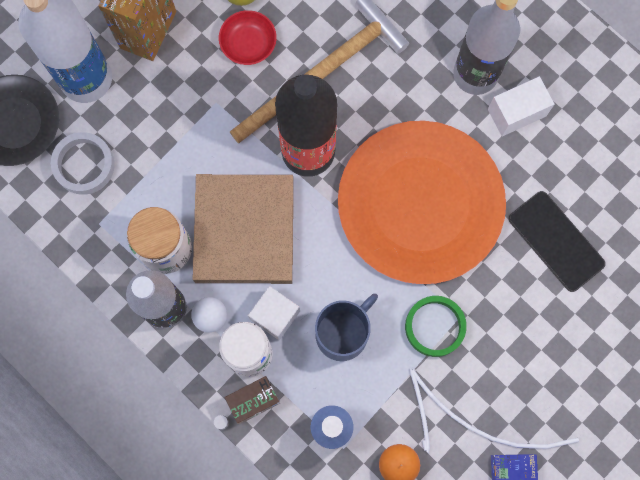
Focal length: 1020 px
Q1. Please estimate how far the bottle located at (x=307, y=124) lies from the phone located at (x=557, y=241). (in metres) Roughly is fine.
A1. 0.5m.

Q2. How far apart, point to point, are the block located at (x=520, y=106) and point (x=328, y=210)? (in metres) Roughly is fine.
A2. 0.3m.

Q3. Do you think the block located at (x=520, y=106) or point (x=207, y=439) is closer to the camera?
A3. The block located at (x=520, y=106).

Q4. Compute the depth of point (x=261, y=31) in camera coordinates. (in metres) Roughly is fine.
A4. 1.7m.

